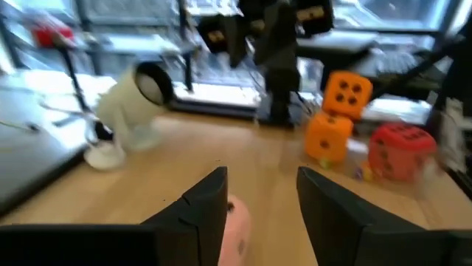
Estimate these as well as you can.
Prompt: If someone at the camera is told to take the leftmost of the two, which do they pick, the red die near (402, 145) or the pink die near (237, 235)?
Response: the pink die

Prompt: Which way, right or left, would the red die near (402, 145) travel in the picture if someone kicked it straight at the pink die near (237, 235)?
Response: left

Prompt: With view-space z negative in front of the camera, would the pink die near (237, 235) or the red die near (402, 145) have a z of smaller magnitude? Answer the pink die near (237, 235) or the red die near (402, 145).
Response: the pink die

Prompt: Does the pink die near (237, 235) fall short of being as far from the camera as the orange dice near (348, 91)?
Response: yes

Prompt: Treating the picture as a map oriented with north at the top, which is further south: the pink die near (237, 235) or the orange dice near (348, 91)?
Response: the pink die

Prompt: If a horizontal line sweeps down the photo from its top edge, which would it touch first, the pink die near (237, 235) or the red die near (402, 145)?
Response: the red die

